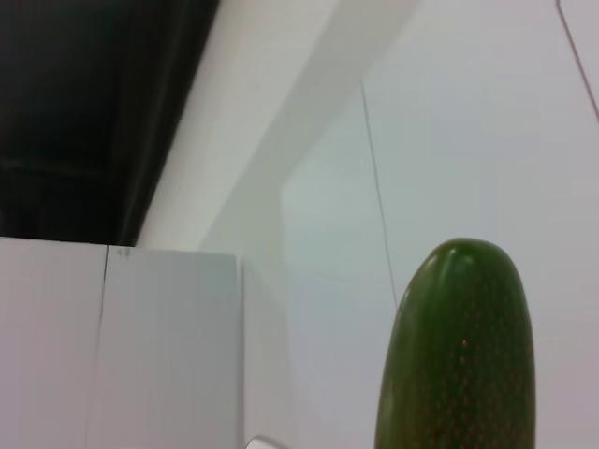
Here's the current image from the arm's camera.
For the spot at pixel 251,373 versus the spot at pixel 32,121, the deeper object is the spot at pixel 32,121.
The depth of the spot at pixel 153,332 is 1.43 m.
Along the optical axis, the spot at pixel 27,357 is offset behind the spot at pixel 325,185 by 0.23 m.
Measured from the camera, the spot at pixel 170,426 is 1.34 m away.
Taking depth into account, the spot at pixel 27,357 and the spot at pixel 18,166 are 3.25 m apart.
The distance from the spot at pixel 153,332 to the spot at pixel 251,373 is 0.28 m.
